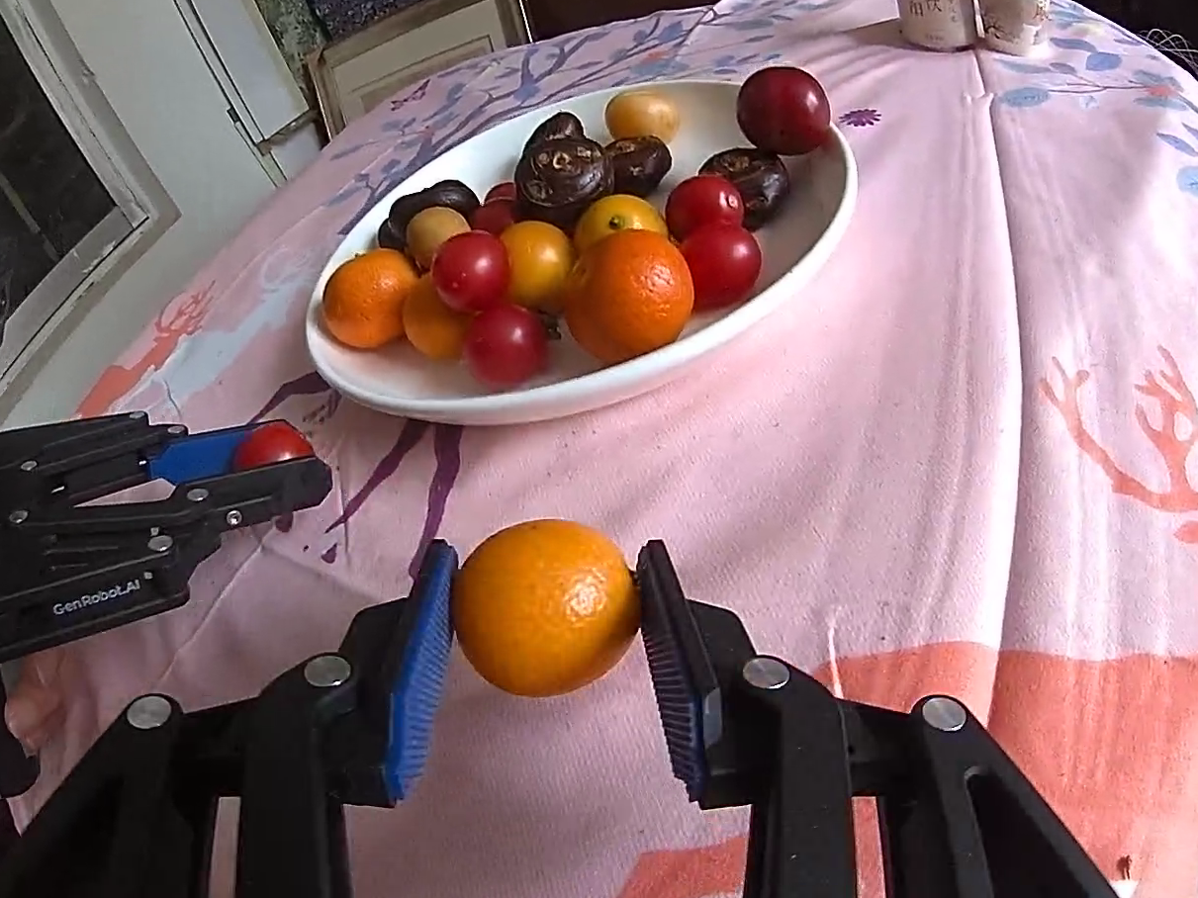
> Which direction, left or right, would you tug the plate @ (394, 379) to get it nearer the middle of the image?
right
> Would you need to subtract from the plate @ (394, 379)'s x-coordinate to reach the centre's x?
no
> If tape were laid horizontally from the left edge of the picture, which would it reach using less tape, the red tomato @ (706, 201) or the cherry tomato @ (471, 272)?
the cherry tomato
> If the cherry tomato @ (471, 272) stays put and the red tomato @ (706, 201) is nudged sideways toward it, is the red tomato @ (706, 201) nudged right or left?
left
